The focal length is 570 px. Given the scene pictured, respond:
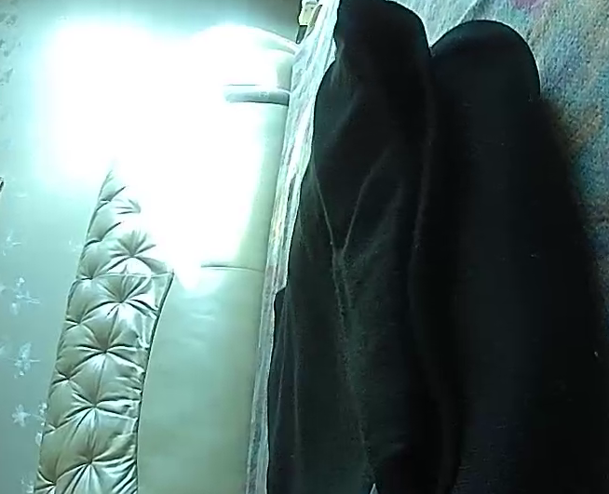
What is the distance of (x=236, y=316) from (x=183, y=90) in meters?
0.920

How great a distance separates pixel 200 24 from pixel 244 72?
0.675 metres

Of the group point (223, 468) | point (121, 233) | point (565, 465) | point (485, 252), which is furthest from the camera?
point (121, 233)

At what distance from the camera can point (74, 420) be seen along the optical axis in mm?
1354

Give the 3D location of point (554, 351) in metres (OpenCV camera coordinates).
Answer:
(0.051, 0.021, 0.109)

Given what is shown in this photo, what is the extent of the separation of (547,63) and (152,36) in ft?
8.097

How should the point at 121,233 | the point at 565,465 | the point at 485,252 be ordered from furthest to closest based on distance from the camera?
1. the point at 121,233
2. the point at 485,252
3. the point at 565,465

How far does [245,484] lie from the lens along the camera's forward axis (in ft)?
3.966

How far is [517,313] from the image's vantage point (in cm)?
11.3

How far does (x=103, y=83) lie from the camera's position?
2210 mm

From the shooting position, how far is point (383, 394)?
4.46 inches

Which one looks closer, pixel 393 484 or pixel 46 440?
pixel 393 484

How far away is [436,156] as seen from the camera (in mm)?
138

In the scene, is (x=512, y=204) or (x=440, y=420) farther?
(x=512, y=204)

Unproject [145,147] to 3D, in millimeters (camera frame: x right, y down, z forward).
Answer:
(-536, -333, 1831)

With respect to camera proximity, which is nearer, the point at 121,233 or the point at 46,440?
the point at 46,440

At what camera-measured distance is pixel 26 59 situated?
2.325 m

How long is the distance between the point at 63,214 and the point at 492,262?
6.563 ft

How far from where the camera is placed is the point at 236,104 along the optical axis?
6.042 ft

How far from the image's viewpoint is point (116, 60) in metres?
2.280

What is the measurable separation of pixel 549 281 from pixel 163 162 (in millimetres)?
1748

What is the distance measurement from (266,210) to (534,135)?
1.460 m

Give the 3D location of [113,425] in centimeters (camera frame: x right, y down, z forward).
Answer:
(-49.4, 40.7, 131.9)
